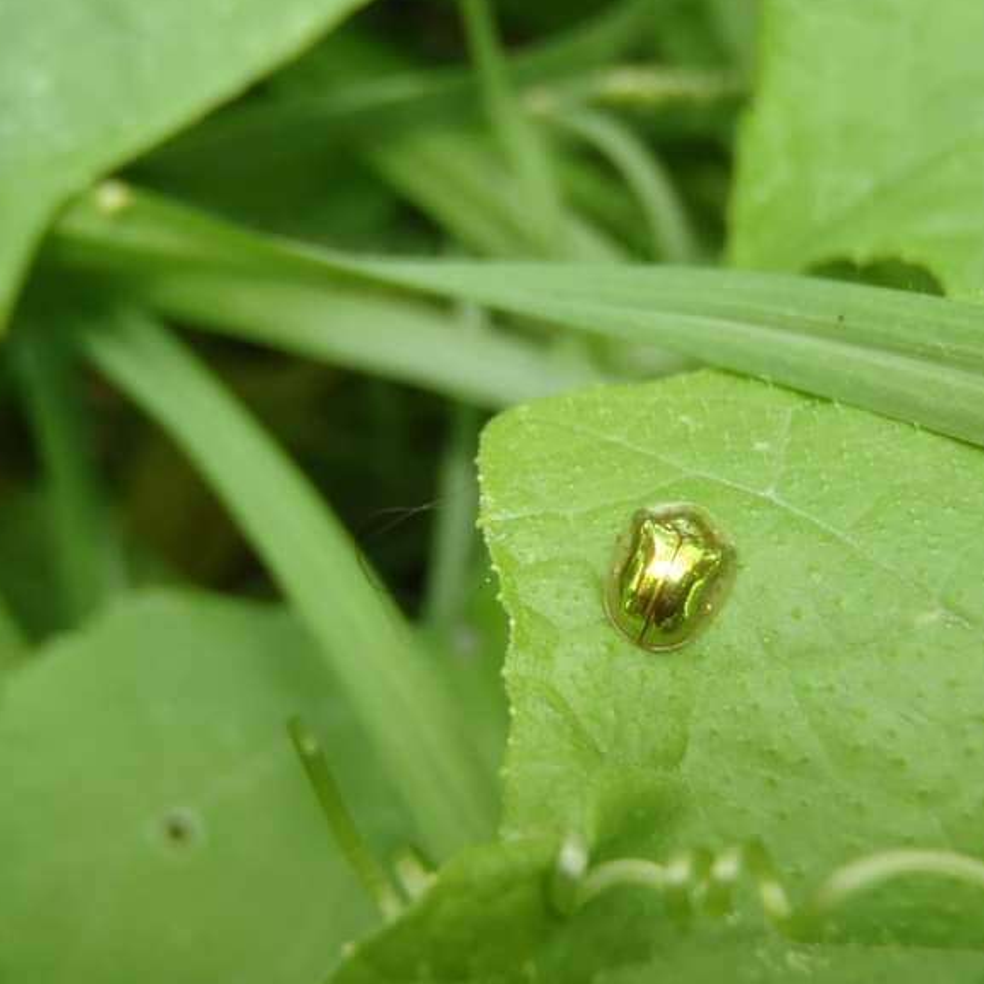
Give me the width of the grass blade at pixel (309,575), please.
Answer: About 0.4 cm.
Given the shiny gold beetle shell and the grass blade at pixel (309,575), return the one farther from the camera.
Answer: The grass blade.
